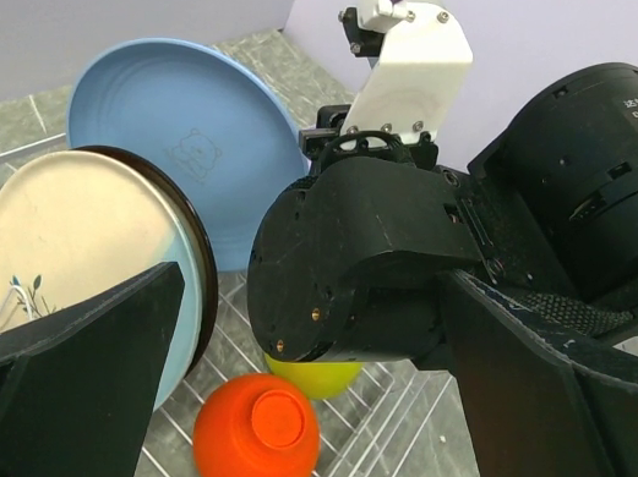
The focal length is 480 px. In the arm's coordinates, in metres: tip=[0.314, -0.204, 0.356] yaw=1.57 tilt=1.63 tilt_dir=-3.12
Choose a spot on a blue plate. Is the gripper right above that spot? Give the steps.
Blue plate: pixel (168, 100)
Going straight down, the gripper lands at: (310, 276)
Offset right in the image ≈ -0.079 m
Offset up in the image ≈ 0.218 m
Image right, in the arm's axes = (cos(yaw), sin(yaw)) = (cos(1.57), sin(1.57)) = (0.001, 1.000)
Image up, in the arm's axes = (-sin(yaw), cos(yaw)) = (-1.000, 0.001)
Move = offset right × image right + offset up × image up = -0.079 × (0.001, 1.000) + 0.218 × (-1.000, 0.001) = (-0.218, -0.079) m
New position = tip + move = (0.314, -0.204) + (-0.218, -0.079) = (0.096, -0.283) m
Distance to move = √((-0.218)² + (-0.079)²) = 0.232 m
Lined up (within 0.02 m)? 0.232 ≥ 0.02, so no
